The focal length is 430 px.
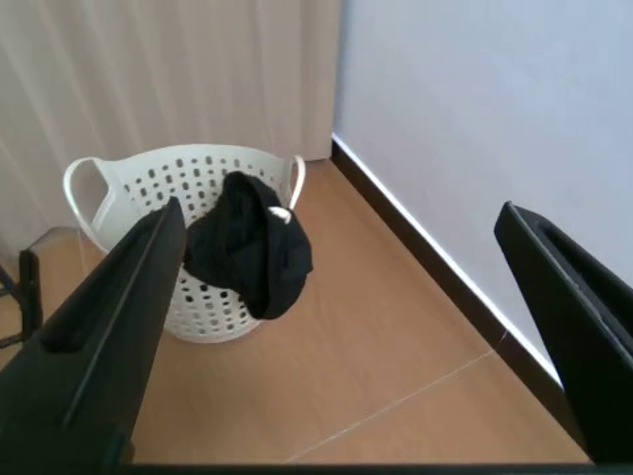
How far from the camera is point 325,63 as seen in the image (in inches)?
46.60

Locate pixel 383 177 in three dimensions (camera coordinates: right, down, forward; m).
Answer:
(0.188, -0.169, 1.208)

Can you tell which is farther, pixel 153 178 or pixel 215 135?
pixel 215 135

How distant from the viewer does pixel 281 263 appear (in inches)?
27.41

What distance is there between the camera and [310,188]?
4.506 feet

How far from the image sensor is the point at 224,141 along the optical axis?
1.231m

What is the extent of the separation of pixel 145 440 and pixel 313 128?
954 mm

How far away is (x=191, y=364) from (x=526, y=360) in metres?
0.730

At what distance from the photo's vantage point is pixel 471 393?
92.4 cm

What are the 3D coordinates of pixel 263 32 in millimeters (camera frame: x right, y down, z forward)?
(-132, -509, 1053)

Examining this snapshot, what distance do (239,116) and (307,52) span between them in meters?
0.256

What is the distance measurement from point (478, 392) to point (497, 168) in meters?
0.481

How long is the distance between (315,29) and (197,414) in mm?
968

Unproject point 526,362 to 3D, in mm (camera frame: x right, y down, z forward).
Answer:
(449, 266, 911)

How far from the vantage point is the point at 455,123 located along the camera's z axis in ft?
2.893

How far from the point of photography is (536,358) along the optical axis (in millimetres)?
885

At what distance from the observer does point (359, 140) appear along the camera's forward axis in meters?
1.256

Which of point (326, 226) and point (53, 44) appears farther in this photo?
point (326, 226)

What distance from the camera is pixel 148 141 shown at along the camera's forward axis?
109.2cm

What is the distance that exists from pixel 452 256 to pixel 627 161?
18.72 inches

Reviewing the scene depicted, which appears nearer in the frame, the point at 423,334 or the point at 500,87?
the point at 500,87

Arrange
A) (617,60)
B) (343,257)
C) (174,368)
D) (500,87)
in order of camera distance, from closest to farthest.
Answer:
1. (617,60)
2. (500,87)
3. (174,368)
4. (343,257)

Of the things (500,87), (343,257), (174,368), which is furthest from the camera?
(343,257)
